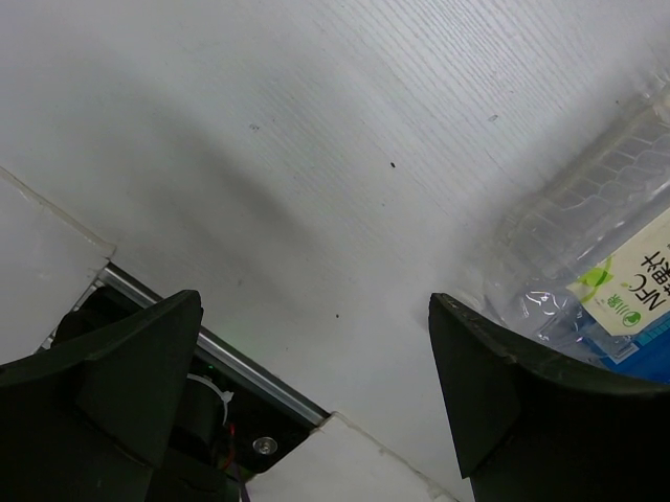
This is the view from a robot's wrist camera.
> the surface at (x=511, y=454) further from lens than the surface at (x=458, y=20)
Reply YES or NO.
NO
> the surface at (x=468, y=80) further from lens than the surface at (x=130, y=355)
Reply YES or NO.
YES
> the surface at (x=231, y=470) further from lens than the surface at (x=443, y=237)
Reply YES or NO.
YES
